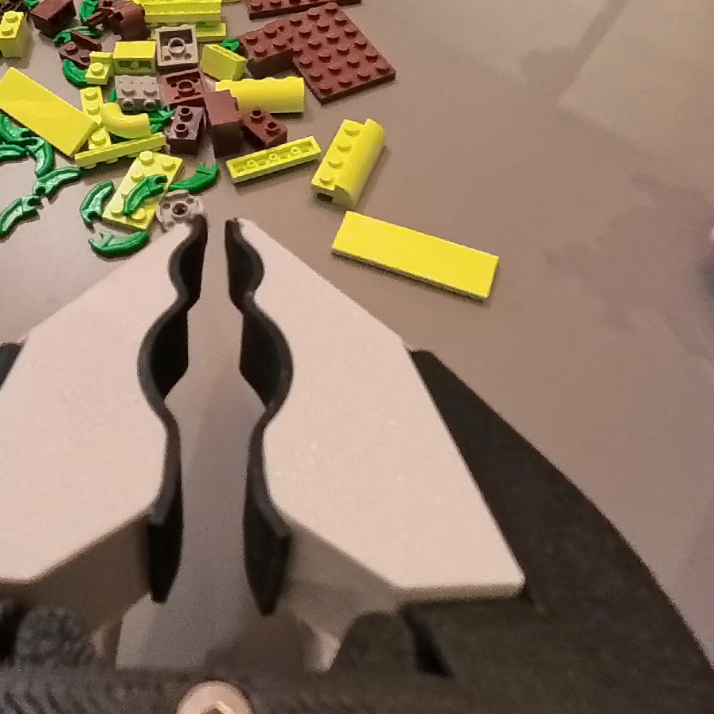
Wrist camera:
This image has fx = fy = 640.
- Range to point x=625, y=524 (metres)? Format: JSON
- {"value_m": 0.181}
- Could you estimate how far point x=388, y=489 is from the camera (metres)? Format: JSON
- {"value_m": 0.078}
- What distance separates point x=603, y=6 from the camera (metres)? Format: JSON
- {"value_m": 0.271}
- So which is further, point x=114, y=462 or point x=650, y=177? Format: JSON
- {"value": "point x=650, y=177"}
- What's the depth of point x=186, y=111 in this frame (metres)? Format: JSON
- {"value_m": 0.213}
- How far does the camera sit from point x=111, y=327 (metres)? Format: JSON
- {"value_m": 0.092}
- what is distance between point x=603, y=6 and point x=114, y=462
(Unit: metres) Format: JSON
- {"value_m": 0.281}
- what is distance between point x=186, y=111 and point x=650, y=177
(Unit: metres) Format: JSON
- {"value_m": 0.158}
